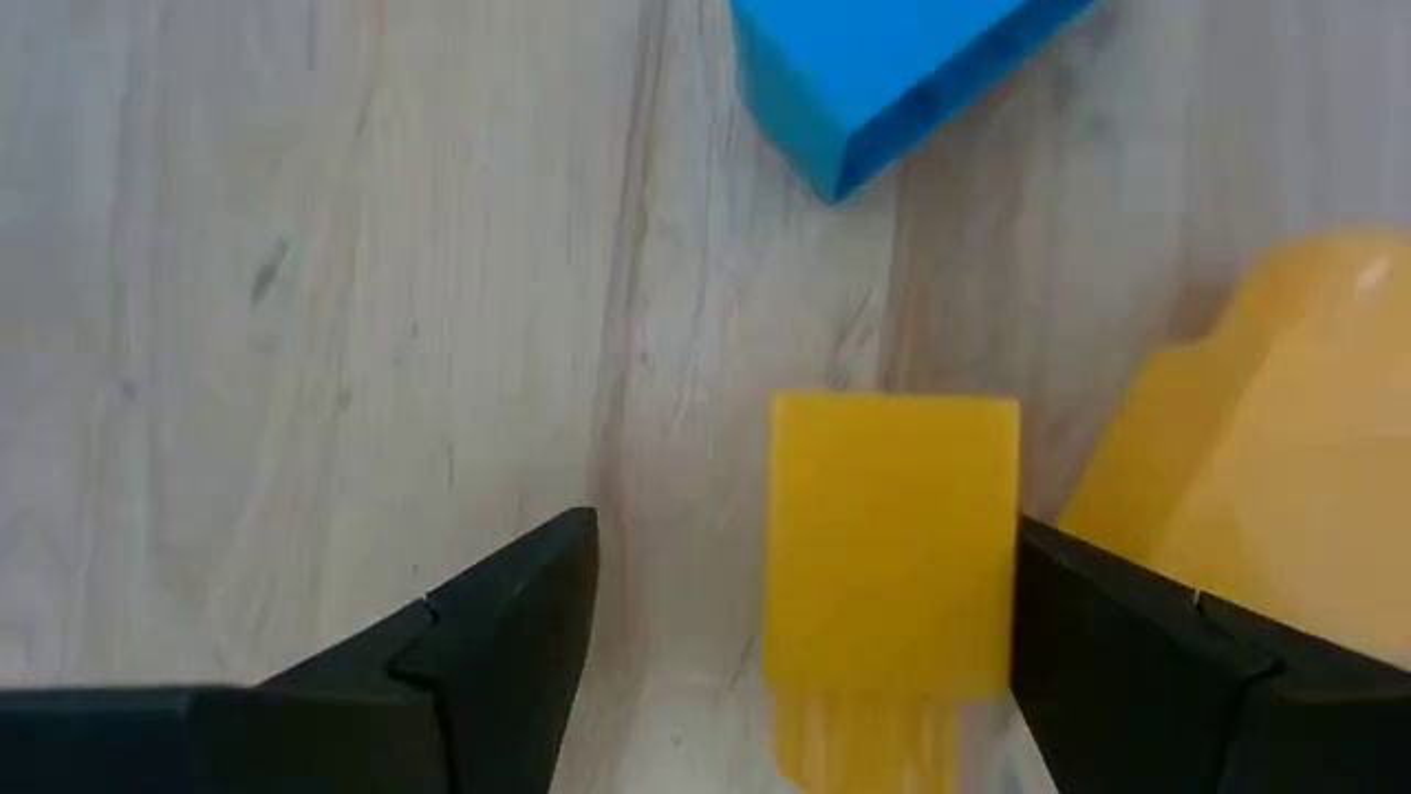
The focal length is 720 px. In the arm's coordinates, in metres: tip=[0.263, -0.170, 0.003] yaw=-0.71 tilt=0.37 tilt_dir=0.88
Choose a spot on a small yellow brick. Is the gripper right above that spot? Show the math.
Small yellow brick: at (896, 550)
Spot straight below the gripper: (777, 530)
Error right in the picture ~ 0.013 m
Error up in the picture ~ 0.000 m
Picture right, in the arm's axes = (cos(yaw), sin(yaw)) = (cos(-0.71), sin(-0.71)) = (0.758, -0.652)
Picture up, in the arm's axes = (-sin(yaw), cos(yaw)) = (0.652, 0.758)
Move = error right * picture right + error up * picture up = 0.013 * (0.758, -0.652) + 0.000 * (0.652, 0.758) = (0.010, -0.008) m
Target = tip + move = (0.263, -0.170) + (0.010, -0.008) = (0.273, -0.178) m
Length of the move = sqrt(0.010**2 + (-0.008)**2) = 0.013 m
Lined up (within 0.02 m)? 0.013 < 0.02, so yes
